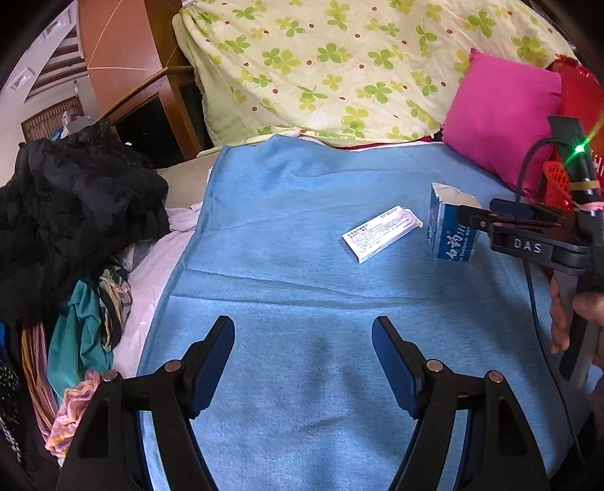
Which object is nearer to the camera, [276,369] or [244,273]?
[276,369]

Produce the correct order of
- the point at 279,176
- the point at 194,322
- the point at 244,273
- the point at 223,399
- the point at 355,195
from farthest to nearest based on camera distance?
the point at 279,176
the point at 355,195
the point at 244,273
the point at 194,322
the point at 223,399

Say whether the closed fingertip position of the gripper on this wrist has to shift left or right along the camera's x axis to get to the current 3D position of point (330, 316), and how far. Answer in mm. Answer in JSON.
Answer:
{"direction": "right", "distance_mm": 32}

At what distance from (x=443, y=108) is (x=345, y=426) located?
3.113 feet

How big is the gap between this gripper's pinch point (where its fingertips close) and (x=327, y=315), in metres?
0.135

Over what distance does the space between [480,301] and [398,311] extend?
107 mm

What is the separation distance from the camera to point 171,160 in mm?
753

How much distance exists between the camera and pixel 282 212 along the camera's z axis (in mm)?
425

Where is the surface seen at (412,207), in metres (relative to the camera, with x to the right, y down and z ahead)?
(0.185, -0.087, 0.353)

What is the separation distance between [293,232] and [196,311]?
19.6 centimetres

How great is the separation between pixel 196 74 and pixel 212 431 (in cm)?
109.6

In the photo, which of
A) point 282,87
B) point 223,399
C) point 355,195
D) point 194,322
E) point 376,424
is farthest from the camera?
point 282,87

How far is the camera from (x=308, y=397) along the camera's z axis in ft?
0.640

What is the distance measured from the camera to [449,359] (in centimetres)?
18.3

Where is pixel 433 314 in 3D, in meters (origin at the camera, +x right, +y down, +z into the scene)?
(0.145, 0.061, 0.223)

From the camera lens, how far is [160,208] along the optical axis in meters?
0.521

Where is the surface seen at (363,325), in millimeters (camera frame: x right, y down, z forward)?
(67, 73, 241)

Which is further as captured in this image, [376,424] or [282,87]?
[282,87]

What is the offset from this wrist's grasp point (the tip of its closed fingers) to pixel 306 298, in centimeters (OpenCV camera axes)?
(0.6, 1.3, 14.9)

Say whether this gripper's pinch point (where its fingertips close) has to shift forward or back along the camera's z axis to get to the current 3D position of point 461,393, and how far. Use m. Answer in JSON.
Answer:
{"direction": "back", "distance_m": 0.073}

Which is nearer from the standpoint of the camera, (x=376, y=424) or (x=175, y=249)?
(x=376, y=424)

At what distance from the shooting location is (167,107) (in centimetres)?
59.7

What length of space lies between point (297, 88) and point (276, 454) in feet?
2.985

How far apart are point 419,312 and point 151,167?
0.849m

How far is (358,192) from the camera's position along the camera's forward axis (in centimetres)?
42.5

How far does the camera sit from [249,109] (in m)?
0.759

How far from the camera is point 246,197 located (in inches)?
19.60
